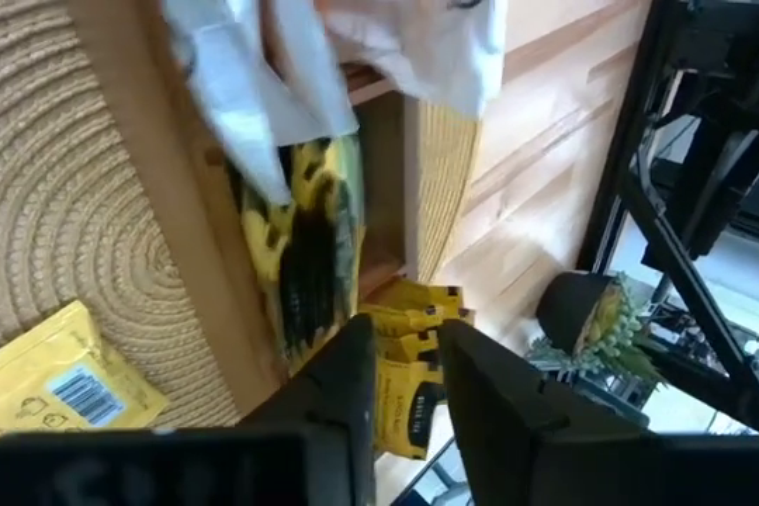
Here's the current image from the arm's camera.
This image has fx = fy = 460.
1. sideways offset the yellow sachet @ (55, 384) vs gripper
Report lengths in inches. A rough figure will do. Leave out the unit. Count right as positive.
-4
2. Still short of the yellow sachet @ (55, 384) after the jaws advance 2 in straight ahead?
No
